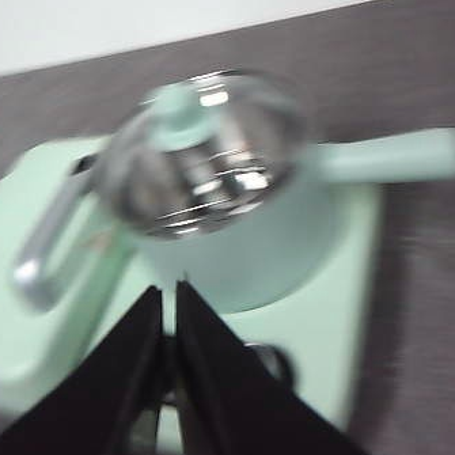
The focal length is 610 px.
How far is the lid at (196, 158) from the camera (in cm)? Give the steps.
Actual size ~ 14.2 cm
Edges: (131, 224), (275, 80)
Size in the image = sqrt((275 - 131)**2 + (224 - 80)**2) = 204 px
Depth = focal length * actual size / size in the image = 610 * 14.2 / 204 = 42.5 cm
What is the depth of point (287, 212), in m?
0.370
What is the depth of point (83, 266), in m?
0.456
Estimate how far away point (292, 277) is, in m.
0.395
